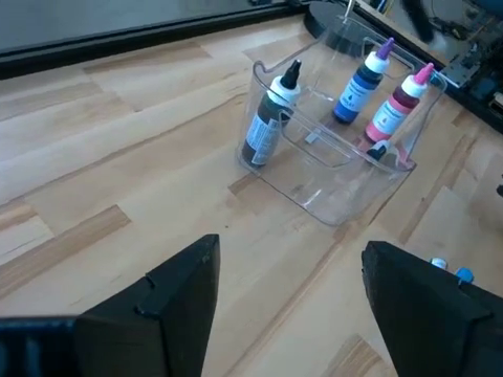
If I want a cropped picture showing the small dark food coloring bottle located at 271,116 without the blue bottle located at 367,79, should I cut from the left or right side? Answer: right
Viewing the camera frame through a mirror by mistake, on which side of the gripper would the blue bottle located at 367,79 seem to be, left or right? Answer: left
